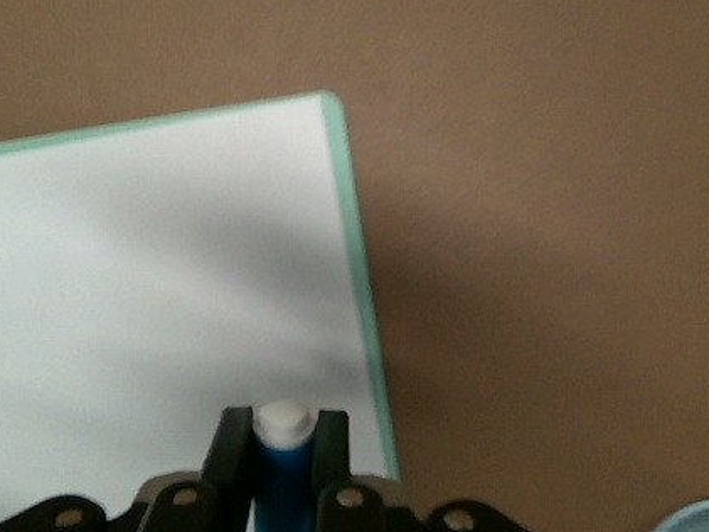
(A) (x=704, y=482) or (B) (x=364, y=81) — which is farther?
(A) (x=704, y=482)

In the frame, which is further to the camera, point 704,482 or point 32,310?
point 704,482

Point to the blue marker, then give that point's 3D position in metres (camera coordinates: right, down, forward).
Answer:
(278,516), at (-0.017, 0.055, 0.149)

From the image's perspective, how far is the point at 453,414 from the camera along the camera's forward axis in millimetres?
296

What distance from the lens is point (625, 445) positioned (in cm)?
30.1

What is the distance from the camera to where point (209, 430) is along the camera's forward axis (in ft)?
0.96

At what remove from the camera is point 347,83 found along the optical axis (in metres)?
0.28

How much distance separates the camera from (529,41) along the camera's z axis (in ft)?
0.91

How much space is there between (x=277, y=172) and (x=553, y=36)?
13.3 cm

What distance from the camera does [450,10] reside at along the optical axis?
0.896ft

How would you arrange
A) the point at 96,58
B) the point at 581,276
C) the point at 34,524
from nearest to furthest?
the point at 34,524 < the point at 96,58 < the point at 581,276

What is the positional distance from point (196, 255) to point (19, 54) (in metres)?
0.12

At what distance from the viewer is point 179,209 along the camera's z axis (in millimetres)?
278

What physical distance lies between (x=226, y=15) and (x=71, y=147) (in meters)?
0.09

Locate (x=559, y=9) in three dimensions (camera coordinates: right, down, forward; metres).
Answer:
(0.088, -0.111, 0.275)

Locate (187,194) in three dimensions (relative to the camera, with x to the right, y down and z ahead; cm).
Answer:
(-7.2, -3.1, 27.8)

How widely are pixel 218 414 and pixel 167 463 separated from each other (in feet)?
0.10

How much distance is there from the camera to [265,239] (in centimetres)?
28.1
